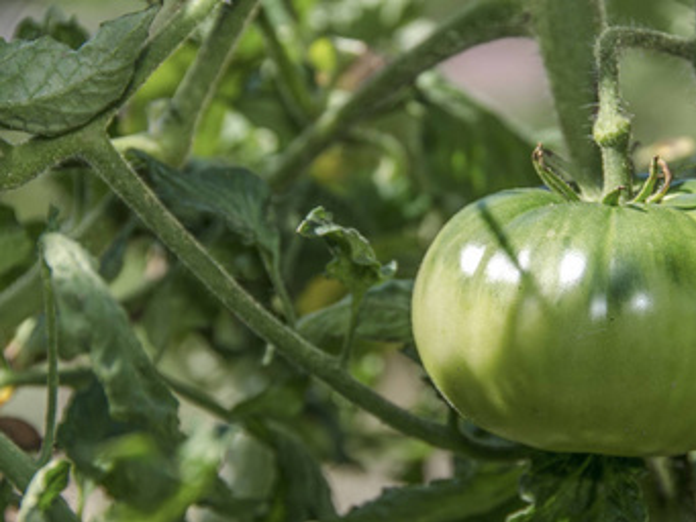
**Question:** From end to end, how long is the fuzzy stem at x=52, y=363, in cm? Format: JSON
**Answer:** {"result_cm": 4.5}

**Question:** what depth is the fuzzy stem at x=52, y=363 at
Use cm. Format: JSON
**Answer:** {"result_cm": 43.2}

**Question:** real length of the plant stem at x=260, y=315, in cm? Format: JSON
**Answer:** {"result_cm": 12.0}

